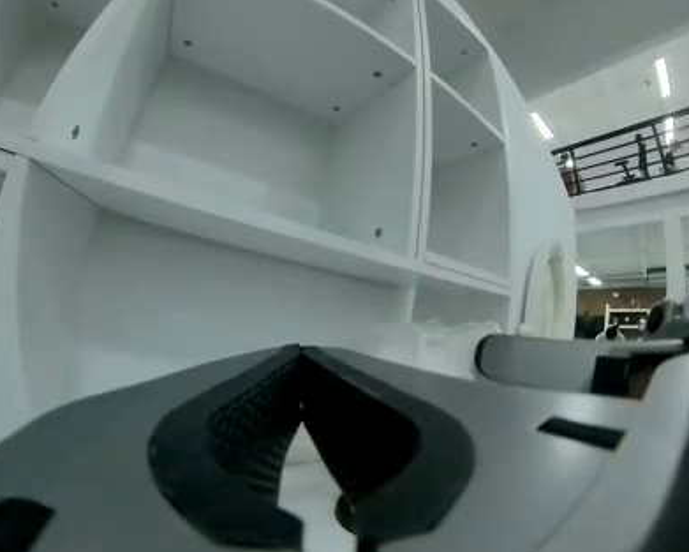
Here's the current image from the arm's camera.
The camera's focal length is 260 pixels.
[request] What's the straight distance from the pack at 451,335 over to point 164,305, in centimeters? Answer in JSON.
[reply] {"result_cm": 42.1}
[request] What's the straight distance from point 275,214 over to point 164,131, in centimeters? Answer in JSON.
[reply] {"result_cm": 25.4}
[request] What's the straight distance from point 383,295 over to point 185,182, in centimeters? Answer in JSON.
[reply] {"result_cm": 49.1}
[request] What's the straight distance from point 191,80 over to point 87,298, in centimeters? Answer in JSON.
[reply] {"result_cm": 43.4}
[request] What's the range from the camera to the pack at 451,335, in centimeters? Answer in JSON.
[reply] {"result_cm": 16.1}
[request] How much further from the lens than point 185,182 is point 383,295, in centimeters? Answer in JSON.
[reply] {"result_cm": 27.3}
[request] Please report the distance between the lens and point 275,214. Answer in centimeters. Answer in JSON.
[reply] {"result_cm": 47.3}
[request] What's the depth to point 164,131, in centimeters? Answer in JSON.
[reply] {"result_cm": 34.3}
